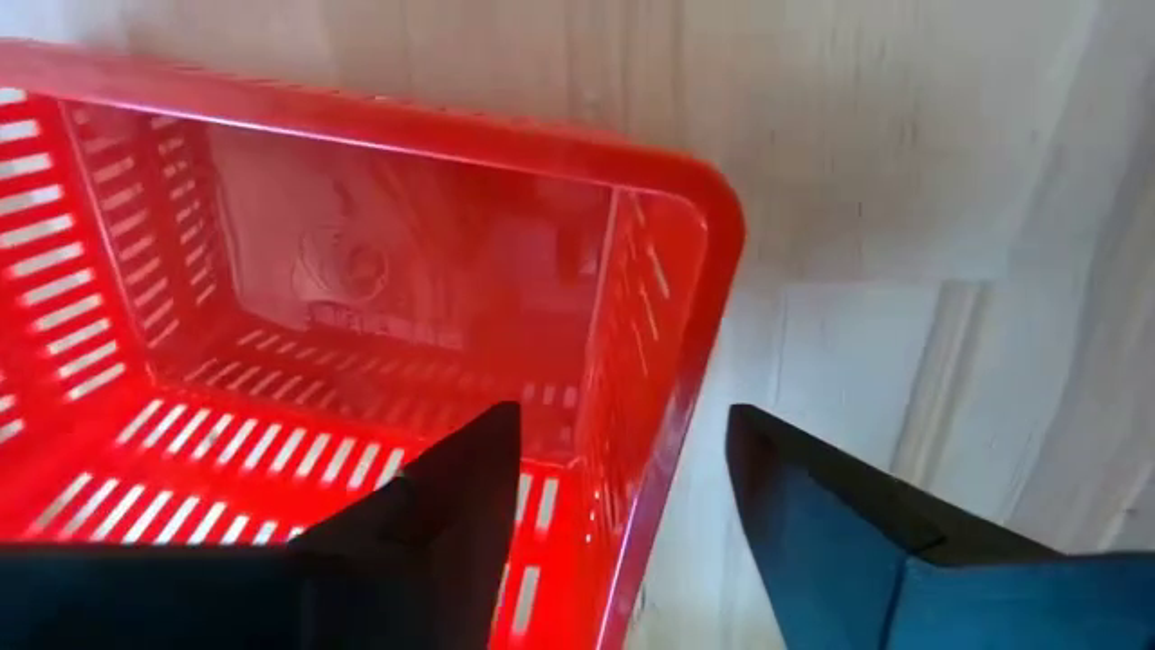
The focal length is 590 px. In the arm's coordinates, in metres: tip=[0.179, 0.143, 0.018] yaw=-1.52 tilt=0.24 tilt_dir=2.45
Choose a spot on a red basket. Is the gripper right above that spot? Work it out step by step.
Red basket: at (318, 268)
Where the gripper would land: (635, 432)
Offset right in the image ≈ -0.079 m
Offset up in the image ≈ 0.015 m
Image right, in the arm's axes = (cos(yaw), sin(yaw)) = (cos(-1.52), sin(-1.52)) = (0.051, -0.999)
Image up, in the arm's axes = (-sin(yaw), cos(yaw)) = (0.999, 0.051)
Move = offset right · image right + offset up · image up = -0.079 · (0.051, -0.999) + 0.015 · (0.999, 0.051) = (0.011, 0.080) m
Target = tip + move = (0.179, 0.143) + (0.011, 0.080) = (0.190, 0.223) m
Length of the move = √(0.011² + 0.080²) = 0.081 m
Lined up (within 0.02 m)? 0.081 ≥ 0.02, so no
